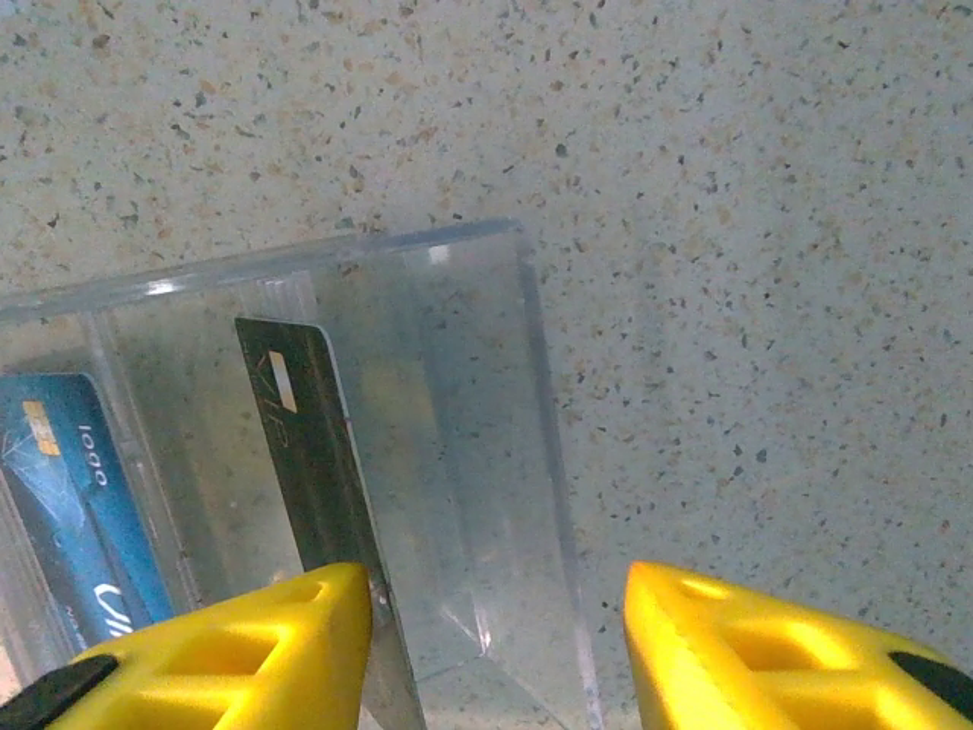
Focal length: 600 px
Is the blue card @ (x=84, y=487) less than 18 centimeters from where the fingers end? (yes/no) yes
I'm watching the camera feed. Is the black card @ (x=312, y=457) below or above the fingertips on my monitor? above
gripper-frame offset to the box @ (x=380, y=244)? 2.8 centimeters left; 3.6 centimeters up; 7.6 centimeters forward
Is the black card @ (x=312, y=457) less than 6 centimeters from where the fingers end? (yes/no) yes
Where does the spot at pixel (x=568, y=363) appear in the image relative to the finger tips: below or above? above
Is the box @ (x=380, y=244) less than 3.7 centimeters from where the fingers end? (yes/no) no
